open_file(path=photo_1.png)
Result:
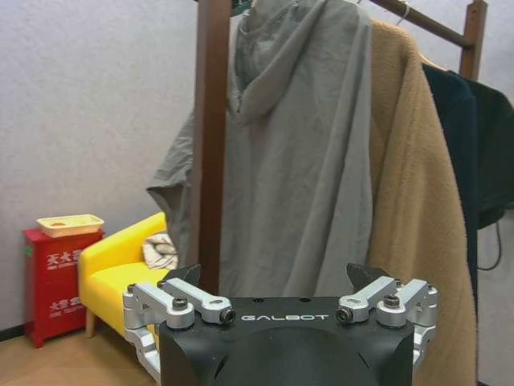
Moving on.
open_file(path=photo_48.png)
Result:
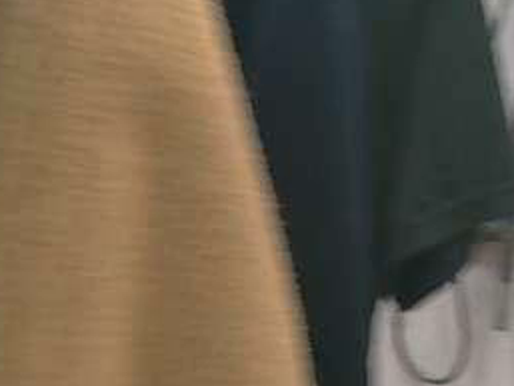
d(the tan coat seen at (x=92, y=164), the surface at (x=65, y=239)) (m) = 0.02
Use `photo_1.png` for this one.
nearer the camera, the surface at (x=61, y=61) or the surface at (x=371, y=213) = surface at (x=371, y=213)
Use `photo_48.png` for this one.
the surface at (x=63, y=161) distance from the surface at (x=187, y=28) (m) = 0.06
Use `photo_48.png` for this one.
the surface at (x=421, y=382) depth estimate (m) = 1.63
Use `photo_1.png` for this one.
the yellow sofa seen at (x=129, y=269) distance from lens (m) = 1.73
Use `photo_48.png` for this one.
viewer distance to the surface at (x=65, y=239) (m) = 0.21
